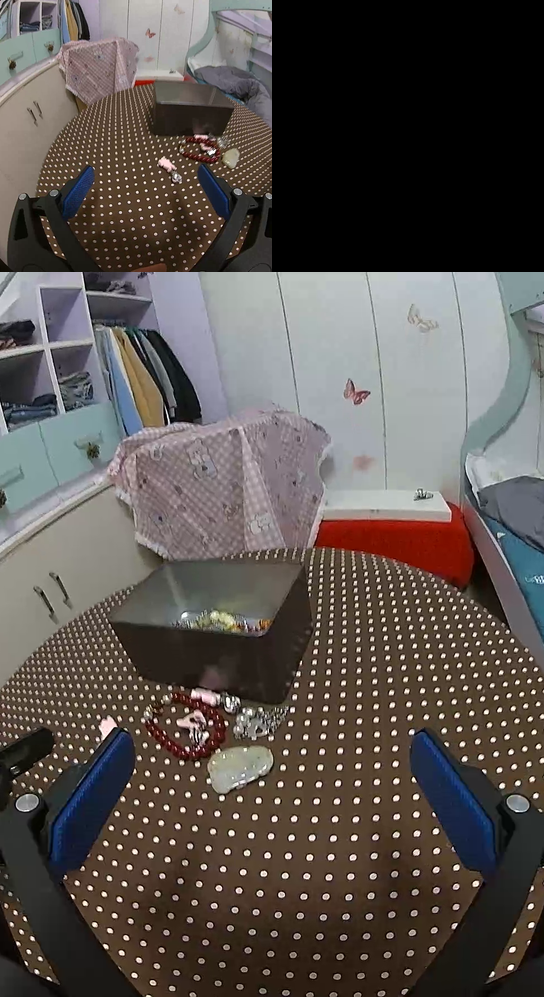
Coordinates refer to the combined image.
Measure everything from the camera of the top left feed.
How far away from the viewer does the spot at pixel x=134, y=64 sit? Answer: Roughly 124.8 centimeters from the viewpoint.
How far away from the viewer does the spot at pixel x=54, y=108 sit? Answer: Roughly 76.7 centimeters from the viewpoint.
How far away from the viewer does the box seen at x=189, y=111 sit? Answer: Roughly 18.4 centimeters from the viewpoint.
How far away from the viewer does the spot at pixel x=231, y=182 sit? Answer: Roughly 14.5 centimeters from the viewpoint.
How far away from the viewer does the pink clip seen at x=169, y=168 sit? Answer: Roughly 16.9 centimeters from the viewpoint.
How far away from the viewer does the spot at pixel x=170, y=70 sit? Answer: Roughly 149.9 centimeters from the viewpoint.
